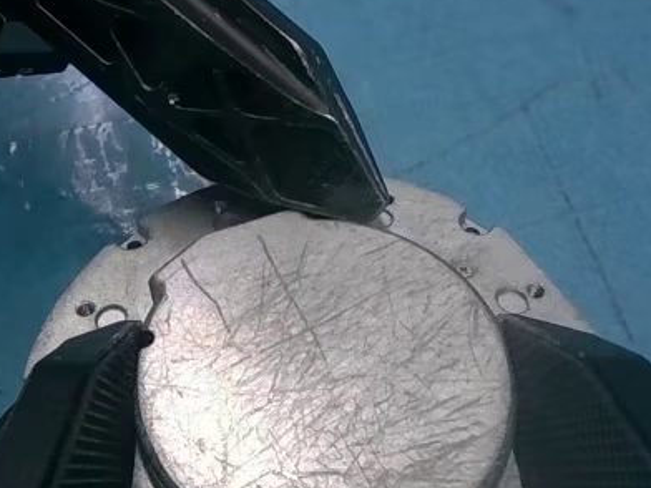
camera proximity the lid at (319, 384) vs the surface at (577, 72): lid at (319, 384)
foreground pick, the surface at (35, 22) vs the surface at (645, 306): surface at (35, 22)
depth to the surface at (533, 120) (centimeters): 19.4
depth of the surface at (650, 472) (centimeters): 6.7
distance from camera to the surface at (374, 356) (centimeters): 9.3
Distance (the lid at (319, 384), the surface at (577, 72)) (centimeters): 15.6
